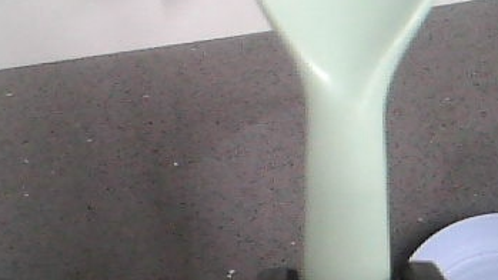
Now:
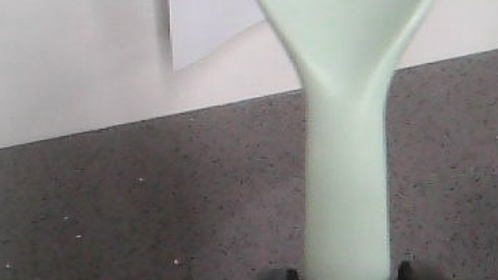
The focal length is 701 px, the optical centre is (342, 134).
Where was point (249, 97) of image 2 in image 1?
[246, 32]
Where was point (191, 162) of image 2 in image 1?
[192, 84]
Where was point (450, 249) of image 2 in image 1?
[422, 164]
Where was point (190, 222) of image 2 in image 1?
[189, 132]
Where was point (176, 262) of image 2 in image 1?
[175, 164]
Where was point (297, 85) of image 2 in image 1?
hidden
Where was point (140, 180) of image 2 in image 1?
[145, 97]
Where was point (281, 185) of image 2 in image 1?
[273, 106]
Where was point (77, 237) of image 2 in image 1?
[88, 141]
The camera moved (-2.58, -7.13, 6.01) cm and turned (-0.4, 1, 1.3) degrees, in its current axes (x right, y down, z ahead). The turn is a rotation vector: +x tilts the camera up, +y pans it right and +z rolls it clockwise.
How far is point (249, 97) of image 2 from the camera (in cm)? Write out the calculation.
In image 1: (246, 32)
Lens distortion: small
With the camera's turn undone = (246, 32) rotated by (0.4, -1, -1.3) degrees = (231, 29)
Disparity in y = 29 − 97 = -68 px
Pixels from centre = 29 − 134 = -105 px
Depth = (focal length × move down − pixels from centre × move ahead) ÷ disparity = (701 × (-7.13) − (-105) × 6.01) ÷ (-68) = (-4998.13 − (-631.05)) ÷ (-68) = -4367.08 ÷ (-68) = 64.2 cm
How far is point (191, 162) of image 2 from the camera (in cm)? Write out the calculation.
In image 1: (192, 84)
Lens distortion: small
With the camera's turn undone = (192, 84) rotated by (0.4, -1, -1.3) degrees = (178, 82)
Disparity in y = 82 − 162 = -80 px
Pixels from centre = 82 − 134 = -52 px
Depth = (focal length × move down − pixels from centre × move ahead) ÷ disparity = (701 × (-7.13) − (-52) × 6.01) ÷ (-80) = (-4998.13 − (-312.52)) ÷ (-80) = -4685.61 ÷ (-80) = 58.6 cm
